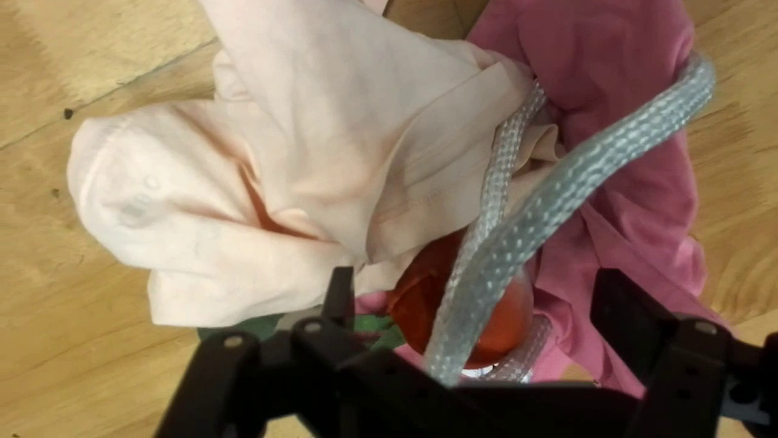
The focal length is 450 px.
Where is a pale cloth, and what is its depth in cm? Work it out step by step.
Location: (274, 183)
Opposite edges: (68, 163), (487, 163)
Size in pixels = 487 - 68 = 419 px
Actual size ≈ 18.3 cm
Depth = focal length × actual size / size in pixels = 450 × 18.3 / 419 = 19.7 cm
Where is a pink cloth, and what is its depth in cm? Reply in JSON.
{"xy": [603, 49], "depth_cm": 19.4}
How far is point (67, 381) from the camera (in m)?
0.30
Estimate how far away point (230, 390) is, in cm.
9.1
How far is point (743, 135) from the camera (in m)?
0.27
